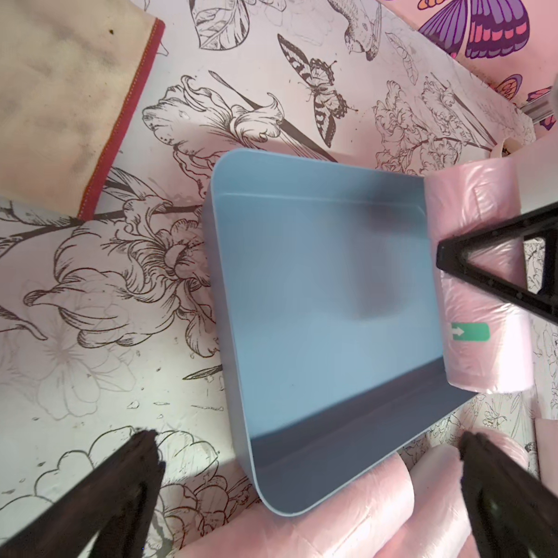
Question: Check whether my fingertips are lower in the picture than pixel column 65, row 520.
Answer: No.

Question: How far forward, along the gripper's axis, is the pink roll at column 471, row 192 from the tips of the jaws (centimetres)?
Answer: ~10.3 centimetres.

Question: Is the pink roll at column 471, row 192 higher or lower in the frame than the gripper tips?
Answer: Higher.

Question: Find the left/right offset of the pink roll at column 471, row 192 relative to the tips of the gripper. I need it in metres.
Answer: Right by 0.083 metres.

